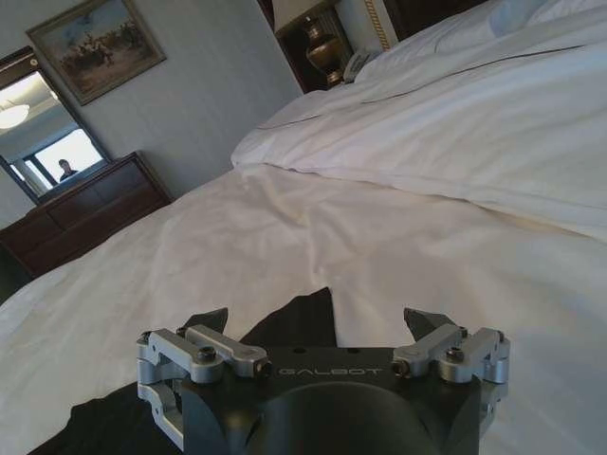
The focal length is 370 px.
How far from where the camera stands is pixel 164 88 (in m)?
3.118

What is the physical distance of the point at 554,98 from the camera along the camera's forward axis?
12.48 inches

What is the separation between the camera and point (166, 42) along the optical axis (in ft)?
9.990

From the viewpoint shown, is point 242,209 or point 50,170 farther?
point 50,170

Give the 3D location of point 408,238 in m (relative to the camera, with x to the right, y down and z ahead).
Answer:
(0.116, 0.009, 0.395)

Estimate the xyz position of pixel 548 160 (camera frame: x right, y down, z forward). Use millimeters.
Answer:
(195, -54, 288)

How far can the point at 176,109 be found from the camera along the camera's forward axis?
318.4 centimetres

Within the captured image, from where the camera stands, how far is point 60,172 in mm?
2999

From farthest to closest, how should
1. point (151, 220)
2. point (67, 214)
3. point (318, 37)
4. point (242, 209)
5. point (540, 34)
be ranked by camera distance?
point (67, 214) → point (318, 37) → point (151, 220) → point (242, 209) → point (540, 34)

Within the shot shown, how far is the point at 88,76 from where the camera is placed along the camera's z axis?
2.922 meters

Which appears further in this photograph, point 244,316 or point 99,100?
point 99,100

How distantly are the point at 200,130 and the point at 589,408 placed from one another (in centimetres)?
340.3

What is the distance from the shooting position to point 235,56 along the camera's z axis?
127.34 inches

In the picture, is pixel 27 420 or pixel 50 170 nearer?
pixel 27 420

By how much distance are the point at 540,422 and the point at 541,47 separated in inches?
14.49

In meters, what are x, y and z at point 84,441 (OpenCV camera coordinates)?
(-0.222, 0.219, 0.382)

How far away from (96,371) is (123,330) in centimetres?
7.9

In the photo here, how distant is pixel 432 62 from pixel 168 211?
3.193ft

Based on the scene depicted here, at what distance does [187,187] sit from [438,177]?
3183 millimetres

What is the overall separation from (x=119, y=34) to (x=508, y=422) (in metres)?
3.540

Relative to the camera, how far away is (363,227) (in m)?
0.477

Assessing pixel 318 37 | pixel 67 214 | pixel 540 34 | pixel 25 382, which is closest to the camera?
pixel 540 34

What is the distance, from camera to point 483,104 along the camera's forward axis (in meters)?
0.376
